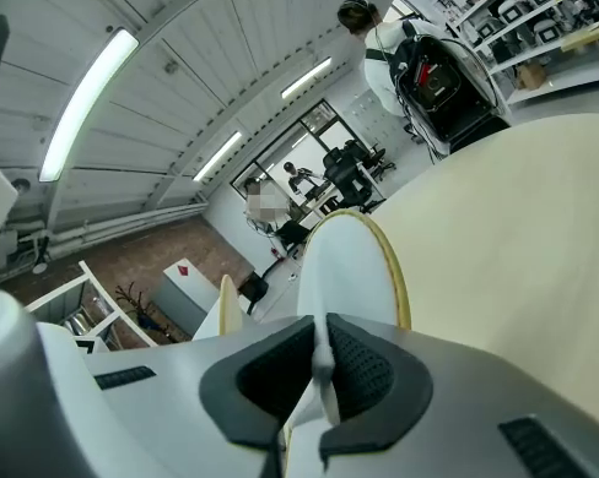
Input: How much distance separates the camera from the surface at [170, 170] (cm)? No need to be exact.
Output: ~279 cm
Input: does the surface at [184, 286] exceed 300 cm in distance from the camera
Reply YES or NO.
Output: NO
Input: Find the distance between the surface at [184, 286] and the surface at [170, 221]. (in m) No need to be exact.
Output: ~2.09 m
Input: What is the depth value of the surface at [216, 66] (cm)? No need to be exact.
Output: ~165 cm
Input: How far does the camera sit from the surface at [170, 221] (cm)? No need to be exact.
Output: ~355 cm
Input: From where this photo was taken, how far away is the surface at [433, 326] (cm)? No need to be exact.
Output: ~23 cm
